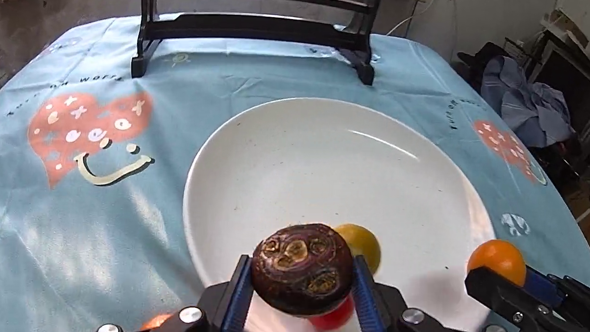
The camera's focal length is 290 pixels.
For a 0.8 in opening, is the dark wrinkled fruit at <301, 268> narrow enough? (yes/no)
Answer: No
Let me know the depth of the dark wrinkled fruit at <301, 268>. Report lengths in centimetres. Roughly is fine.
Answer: Around 11 cm
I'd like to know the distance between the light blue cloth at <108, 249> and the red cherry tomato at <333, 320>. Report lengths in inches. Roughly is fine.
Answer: Around 6 in
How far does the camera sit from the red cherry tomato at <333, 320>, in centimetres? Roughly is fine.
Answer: Around 15 cm
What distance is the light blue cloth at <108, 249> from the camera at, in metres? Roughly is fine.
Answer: Around 0.17 m
